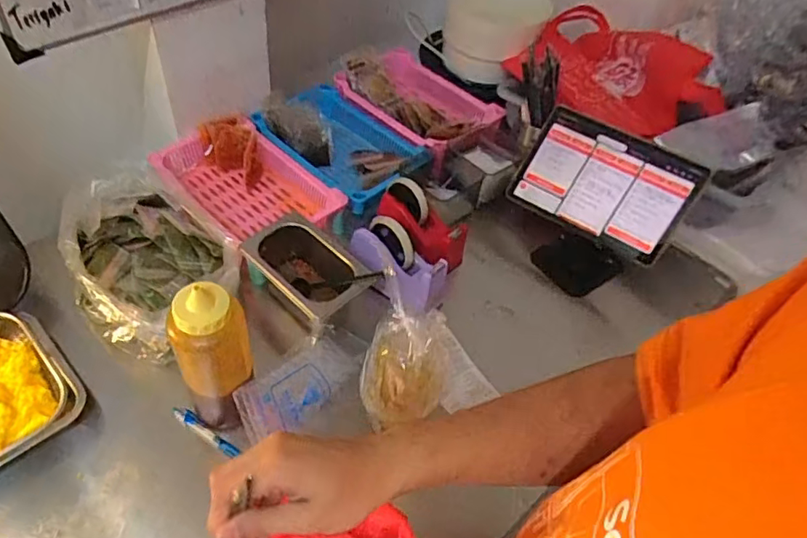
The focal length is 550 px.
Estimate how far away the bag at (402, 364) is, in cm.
60.5
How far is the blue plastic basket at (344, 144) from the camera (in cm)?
98.8
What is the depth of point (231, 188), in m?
0.86
